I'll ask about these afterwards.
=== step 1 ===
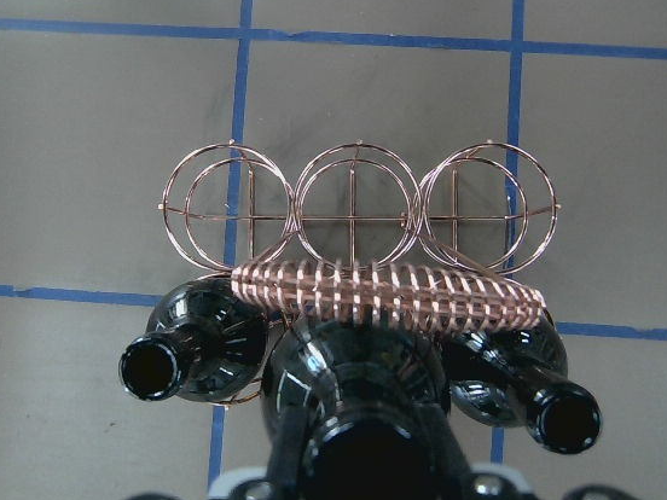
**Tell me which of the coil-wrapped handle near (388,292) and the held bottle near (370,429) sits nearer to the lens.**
The held bottle, it seems.

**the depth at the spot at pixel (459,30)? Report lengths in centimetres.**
Maybe 48.1 centimeters.

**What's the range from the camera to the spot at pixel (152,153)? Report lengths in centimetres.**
Around 48.7 centimeters.

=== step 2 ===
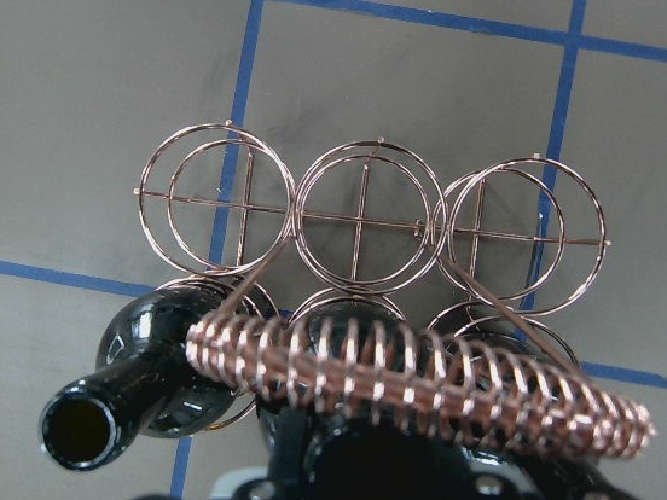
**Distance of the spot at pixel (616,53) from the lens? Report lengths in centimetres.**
The spot at pixel (616,53) sits about 41.2 centimeters away.

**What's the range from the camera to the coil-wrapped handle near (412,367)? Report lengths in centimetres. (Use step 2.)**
Somewhere near 13.3 centimeters.

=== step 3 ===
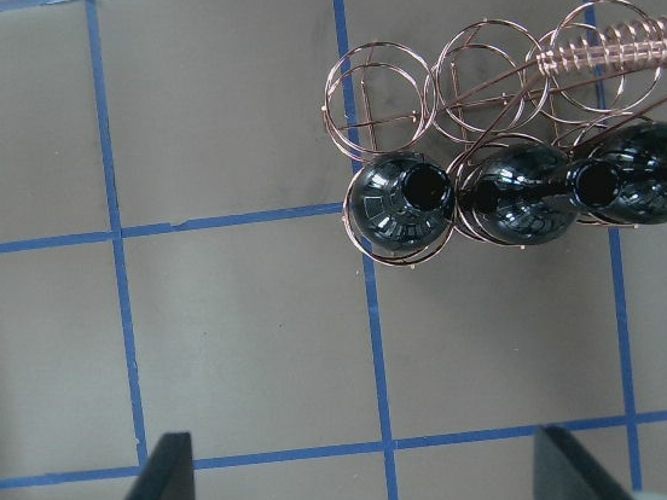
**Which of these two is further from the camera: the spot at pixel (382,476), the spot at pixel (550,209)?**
The spot at pixel (382,476), by depth.

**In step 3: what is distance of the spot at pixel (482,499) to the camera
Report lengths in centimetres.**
Roughly 56.4 centimeters from the viewpoint.

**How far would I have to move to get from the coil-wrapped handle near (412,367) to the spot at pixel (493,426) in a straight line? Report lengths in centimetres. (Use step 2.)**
I'd say 2.2 centimeters.

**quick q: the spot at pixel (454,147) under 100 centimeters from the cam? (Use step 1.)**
Yes.

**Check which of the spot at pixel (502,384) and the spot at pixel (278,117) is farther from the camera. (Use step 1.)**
the spot at pixel (278,117)

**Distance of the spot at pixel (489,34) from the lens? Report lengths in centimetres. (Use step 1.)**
Its depth is about 48.1 centimeters.

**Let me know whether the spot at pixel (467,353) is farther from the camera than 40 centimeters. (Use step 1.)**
No.

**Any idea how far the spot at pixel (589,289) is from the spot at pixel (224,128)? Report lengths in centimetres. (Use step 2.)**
29.9 centimeters or so.

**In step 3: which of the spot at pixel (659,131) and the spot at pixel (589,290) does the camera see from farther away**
The spot at pixel (589,290), by depth.

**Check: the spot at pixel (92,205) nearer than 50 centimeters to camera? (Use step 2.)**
Yes.

